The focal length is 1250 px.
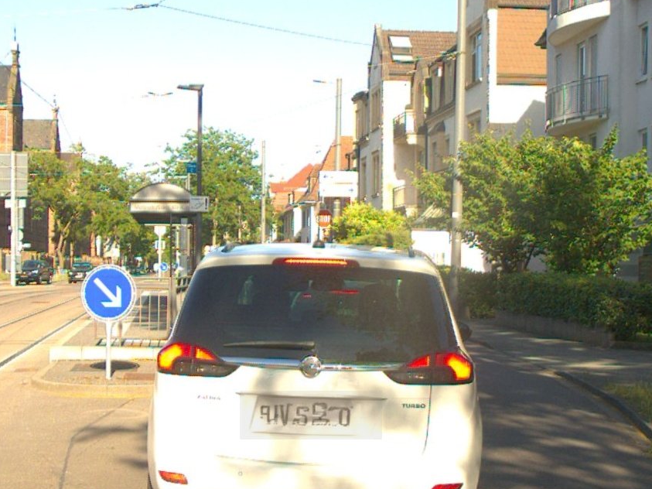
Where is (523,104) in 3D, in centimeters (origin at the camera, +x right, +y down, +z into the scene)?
(788, -533, 5049)

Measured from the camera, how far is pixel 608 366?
63.7 feet

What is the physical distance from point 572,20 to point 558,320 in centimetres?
1330

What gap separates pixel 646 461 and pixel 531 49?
136ft

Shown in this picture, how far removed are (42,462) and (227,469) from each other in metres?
3.70

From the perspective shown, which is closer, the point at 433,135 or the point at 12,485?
the point at 12,485

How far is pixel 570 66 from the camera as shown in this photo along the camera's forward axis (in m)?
39.5

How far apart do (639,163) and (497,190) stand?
3613mm

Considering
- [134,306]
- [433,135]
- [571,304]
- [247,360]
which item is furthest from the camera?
[433,135]

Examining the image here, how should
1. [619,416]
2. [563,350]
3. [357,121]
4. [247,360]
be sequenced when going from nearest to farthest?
1. [247,360]
2. [619,416]
3. [563,350]
4. [357,121]

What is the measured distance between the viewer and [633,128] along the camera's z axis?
1382 inches

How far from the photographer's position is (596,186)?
3035cm

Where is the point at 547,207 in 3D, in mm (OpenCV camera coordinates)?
(5328, -839, 30549)

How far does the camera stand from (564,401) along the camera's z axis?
15073 millimetres

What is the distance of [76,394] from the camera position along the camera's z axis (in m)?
14.2

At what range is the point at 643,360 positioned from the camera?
20.5 m

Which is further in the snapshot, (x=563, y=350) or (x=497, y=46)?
(x=497, y=46)

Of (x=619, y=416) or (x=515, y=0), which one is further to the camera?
(x=515, y=0)

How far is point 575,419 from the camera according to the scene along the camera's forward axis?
13.3m

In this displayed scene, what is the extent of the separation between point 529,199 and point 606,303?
734 cm

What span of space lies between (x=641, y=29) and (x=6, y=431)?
27.5 meters

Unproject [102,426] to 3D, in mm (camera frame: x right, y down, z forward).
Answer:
(-2085, 1617, 11538)

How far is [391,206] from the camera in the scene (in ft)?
221
